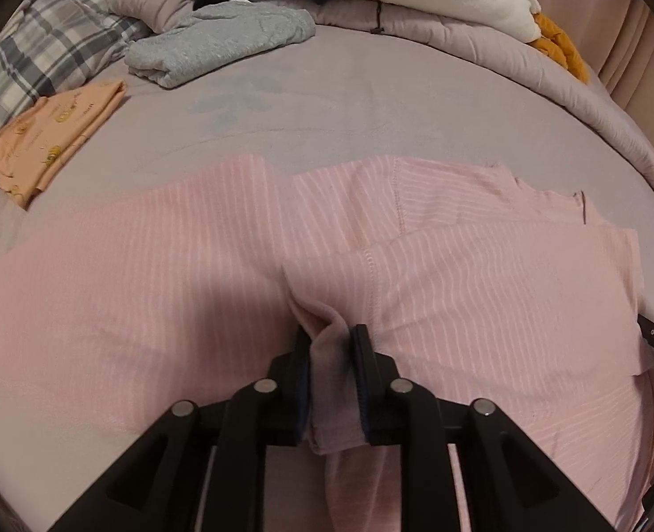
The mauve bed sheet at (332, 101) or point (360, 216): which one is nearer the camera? Point (360, 216)
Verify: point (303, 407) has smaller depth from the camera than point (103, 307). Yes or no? Yes
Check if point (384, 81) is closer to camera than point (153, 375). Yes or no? No
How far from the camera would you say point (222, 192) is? 0.134 m
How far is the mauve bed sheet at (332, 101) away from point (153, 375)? 0.232 m
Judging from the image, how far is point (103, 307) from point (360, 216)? 0.154 m
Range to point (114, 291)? 0.117 m
